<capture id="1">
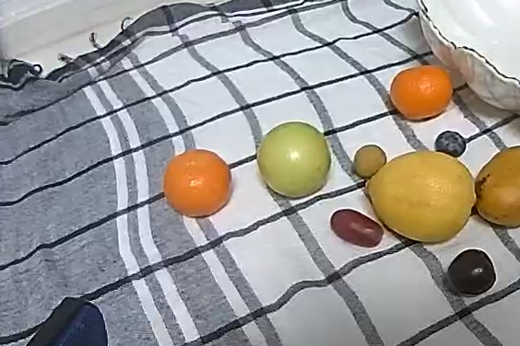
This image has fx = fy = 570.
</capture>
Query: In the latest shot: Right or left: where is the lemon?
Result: right
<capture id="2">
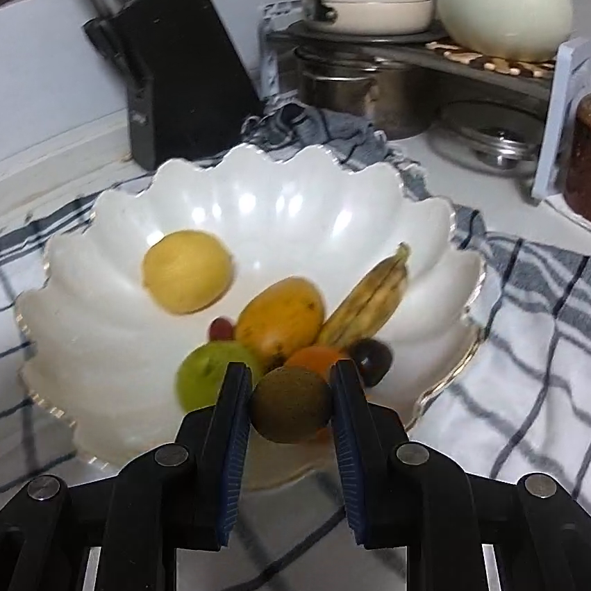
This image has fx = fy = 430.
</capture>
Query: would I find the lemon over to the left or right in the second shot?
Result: left
